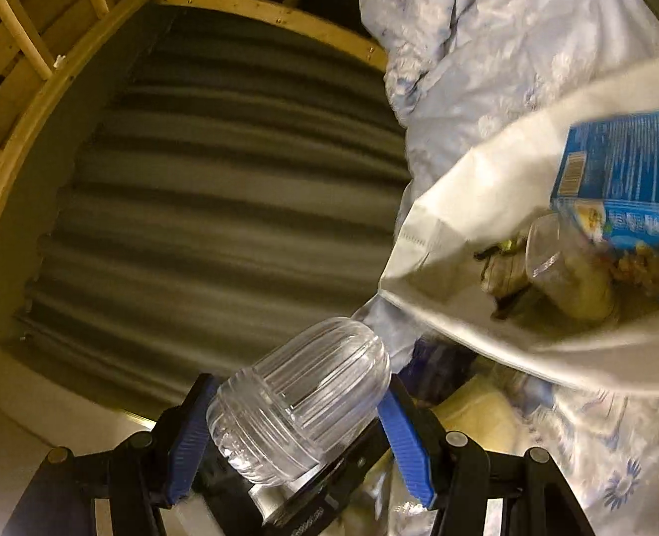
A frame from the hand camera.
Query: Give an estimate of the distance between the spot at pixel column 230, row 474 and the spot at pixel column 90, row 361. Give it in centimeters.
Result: 121.0 cm.
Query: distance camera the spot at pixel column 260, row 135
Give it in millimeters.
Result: 1266 mm.
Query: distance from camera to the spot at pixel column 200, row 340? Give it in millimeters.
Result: 1063 mm.
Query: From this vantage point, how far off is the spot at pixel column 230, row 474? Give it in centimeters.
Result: 18.0 cm.
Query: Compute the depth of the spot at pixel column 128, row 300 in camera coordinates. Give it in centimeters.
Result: 101.9 cm.
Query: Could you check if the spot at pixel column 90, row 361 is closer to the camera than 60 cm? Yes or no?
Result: No.
